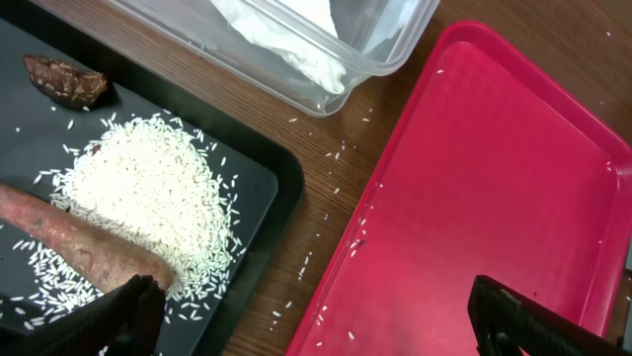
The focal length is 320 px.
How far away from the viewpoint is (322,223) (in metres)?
0.260

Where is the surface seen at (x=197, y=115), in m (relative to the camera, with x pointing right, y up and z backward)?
(-0.081, 0.044, -0.218)

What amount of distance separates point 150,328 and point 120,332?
0.013 metres

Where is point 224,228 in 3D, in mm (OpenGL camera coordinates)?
(-67, -36, -234)

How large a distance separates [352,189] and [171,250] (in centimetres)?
14.5

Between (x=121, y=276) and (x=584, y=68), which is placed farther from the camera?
(x=584, y=68)

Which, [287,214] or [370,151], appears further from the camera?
[370,151]

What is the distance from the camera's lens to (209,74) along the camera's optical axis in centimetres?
24.3

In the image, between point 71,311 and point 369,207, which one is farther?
point 369,207

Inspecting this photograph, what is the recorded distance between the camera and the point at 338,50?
0.164 meters

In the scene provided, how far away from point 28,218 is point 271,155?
0.488ft

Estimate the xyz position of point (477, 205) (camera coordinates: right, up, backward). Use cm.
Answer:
(15.3, -2.5, -30.4)

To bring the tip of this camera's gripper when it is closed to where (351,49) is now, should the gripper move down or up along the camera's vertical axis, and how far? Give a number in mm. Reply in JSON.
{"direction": "up", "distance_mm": 100}

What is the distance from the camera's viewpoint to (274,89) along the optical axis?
25.6 cm

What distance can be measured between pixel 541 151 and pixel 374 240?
0.216m

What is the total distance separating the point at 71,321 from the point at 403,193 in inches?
9.88

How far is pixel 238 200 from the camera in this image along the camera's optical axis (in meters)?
0.239

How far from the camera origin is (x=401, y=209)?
28.0 centimetres

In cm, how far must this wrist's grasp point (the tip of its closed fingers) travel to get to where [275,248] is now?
12.8

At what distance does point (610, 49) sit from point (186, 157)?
0.501 m

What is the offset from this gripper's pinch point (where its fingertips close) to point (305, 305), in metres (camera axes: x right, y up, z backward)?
(-0.007, -0.064, -0.154)

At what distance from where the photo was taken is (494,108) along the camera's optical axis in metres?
0.321

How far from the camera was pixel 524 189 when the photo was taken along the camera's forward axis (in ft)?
1.062

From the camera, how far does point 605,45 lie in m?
0.387

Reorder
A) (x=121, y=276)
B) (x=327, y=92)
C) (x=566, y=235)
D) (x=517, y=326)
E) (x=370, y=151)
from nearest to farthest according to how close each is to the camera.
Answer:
(x=517, y=326) → (x=121, y=276) → (x=327, y=92) → (x=370, y=151) → (x=566, y=235)

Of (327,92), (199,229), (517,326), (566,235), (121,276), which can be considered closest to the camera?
(517,326)

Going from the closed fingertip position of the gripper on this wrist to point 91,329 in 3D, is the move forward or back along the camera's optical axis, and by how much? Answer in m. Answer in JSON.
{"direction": "back", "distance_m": 0.028}
